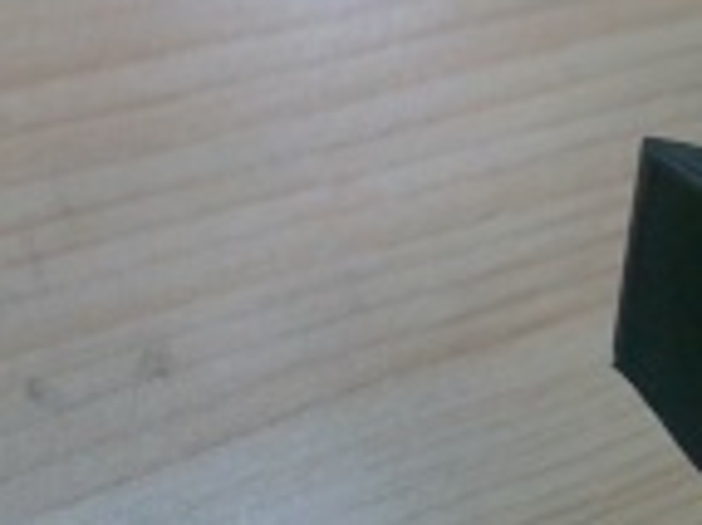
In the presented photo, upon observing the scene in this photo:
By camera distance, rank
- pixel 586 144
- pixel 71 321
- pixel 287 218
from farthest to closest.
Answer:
1. pixel 586 144
2. pixel 287 218
3. pixel 71 321

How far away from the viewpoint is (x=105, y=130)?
0.181 m

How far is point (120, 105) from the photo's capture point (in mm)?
185

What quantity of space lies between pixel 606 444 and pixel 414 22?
9.1 cm

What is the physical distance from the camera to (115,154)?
179 mm

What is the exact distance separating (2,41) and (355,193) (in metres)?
0.071

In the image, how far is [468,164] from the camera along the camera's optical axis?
19.6cm

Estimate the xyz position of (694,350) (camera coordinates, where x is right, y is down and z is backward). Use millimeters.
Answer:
(28, 7, -96)

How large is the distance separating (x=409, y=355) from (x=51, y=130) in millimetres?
71

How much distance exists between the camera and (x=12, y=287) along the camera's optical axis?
0.523ft

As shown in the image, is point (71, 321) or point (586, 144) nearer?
point (71, 321)

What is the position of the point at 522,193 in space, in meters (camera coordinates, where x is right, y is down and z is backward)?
(0.029, -0.013, -0.195)

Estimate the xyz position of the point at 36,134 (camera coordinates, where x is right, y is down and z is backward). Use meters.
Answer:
(-0.054, -0.022, -0.177)

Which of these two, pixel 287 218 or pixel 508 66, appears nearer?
pixel 287 218

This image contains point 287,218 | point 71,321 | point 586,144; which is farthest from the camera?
point 586,144

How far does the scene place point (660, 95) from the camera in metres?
0.218

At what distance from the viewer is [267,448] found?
0.510 ft

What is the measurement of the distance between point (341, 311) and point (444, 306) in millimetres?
17

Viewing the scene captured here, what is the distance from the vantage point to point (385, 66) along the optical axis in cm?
20.6

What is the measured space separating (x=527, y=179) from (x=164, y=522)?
9.1 centimetres

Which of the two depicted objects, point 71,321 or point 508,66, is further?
point 508,66

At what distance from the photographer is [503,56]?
21.5cm

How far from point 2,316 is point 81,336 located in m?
0.012
